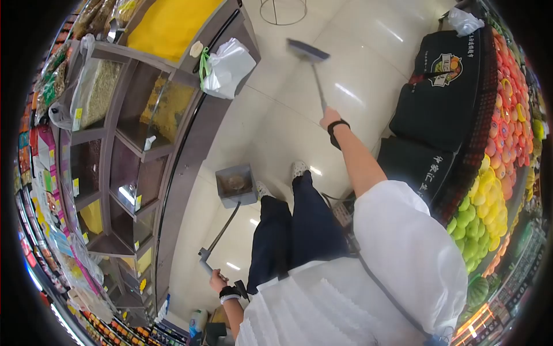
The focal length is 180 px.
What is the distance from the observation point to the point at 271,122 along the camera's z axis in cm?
123.7

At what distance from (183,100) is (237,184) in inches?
27.68

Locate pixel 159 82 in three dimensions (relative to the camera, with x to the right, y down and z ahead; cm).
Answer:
(-64.5, -49.7, 63.5)

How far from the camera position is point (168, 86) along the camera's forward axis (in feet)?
2.125

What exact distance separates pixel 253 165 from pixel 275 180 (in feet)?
0.652

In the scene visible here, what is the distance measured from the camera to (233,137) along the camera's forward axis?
1208mm

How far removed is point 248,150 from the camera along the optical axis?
4.127 feet

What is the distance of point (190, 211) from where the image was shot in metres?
1.323

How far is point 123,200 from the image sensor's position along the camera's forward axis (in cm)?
57.3

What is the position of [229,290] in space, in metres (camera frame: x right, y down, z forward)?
(-0.188, 0.373, 0.486)

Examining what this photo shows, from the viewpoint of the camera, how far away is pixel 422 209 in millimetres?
234

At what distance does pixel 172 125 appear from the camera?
2.308 ft

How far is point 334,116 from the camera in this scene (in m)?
0.510

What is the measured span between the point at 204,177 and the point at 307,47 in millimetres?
1253

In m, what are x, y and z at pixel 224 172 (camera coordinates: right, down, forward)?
(-0.418, -0.042, 1.171)

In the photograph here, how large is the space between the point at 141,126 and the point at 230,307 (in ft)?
3.128

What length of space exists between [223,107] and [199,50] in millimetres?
713
